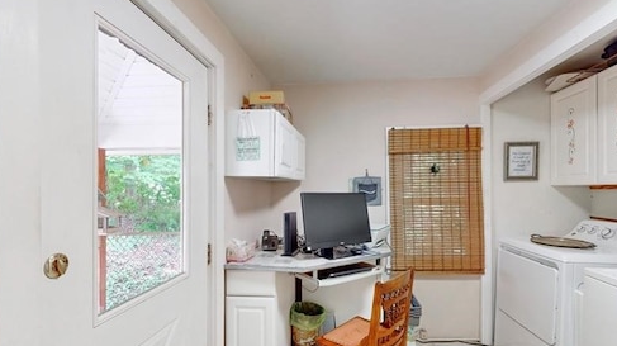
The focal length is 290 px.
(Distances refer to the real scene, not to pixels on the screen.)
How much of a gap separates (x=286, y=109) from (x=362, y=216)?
982mm

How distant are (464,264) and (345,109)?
1767 mm

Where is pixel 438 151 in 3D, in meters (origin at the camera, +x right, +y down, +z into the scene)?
(1.18, -0.18, 2.64)

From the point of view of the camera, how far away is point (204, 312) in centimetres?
152

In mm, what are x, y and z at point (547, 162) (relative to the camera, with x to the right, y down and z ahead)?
(2078, -78, 2494)

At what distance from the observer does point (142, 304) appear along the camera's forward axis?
1.10 metres

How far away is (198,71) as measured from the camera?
1.57 metres

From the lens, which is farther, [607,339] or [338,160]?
[338,160]

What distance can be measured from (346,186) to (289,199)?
55cm

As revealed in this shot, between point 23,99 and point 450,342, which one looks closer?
point 23,99

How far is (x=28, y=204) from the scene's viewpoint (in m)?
0.67

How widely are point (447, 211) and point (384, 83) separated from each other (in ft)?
4.31

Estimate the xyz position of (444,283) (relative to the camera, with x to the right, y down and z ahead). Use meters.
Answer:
(1.24, 1.01, 2.57)

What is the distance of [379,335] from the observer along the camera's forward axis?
164cm

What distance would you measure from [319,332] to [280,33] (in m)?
2.03

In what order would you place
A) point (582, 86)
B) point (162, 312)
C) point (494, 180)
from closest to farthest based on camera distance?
point (162, 312) → point (582, 86) → point (494, 180)

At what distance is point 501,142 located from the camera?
8.45 feet

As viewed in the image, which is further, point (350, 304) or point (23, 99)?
point (350, 304)

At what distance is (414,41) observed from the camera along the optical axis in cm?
206

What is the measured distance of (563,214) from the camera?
2445mm

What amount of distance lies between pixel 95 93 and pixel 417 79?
8.26 ft

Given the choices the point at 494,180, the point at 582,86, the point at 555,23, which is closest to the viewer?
the point at 555,23

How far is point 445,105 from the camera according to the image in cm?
270
